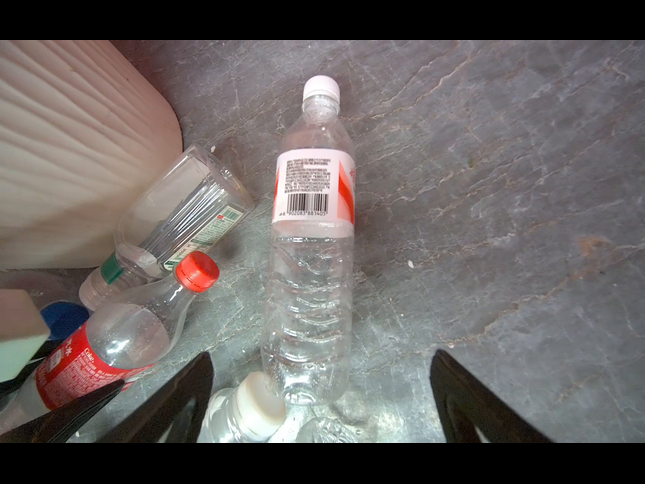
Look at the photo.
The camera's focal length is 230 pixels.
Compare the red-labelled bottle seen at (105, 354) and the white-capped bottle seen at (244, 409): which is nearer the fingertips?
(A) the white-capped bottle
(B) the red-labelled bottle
(A) the white-capped bottle
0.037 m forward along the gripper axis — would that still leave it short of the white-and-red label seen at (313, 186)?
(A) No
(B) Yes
(B) Yes
